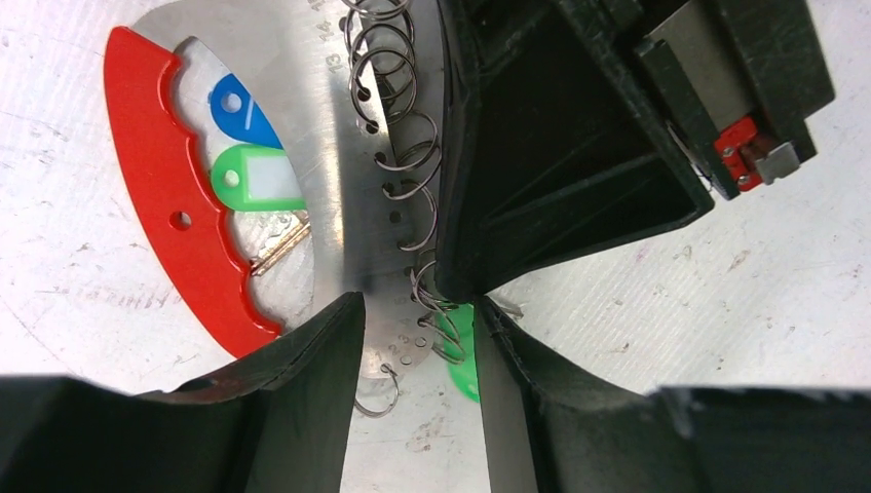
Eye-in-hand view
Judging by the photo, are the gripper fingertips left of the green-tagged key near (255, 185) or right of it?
right
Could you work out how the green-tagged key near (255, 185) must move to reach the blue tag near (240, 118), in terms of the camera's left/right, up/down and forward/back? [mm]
1 to the left / 20 up / 9 back
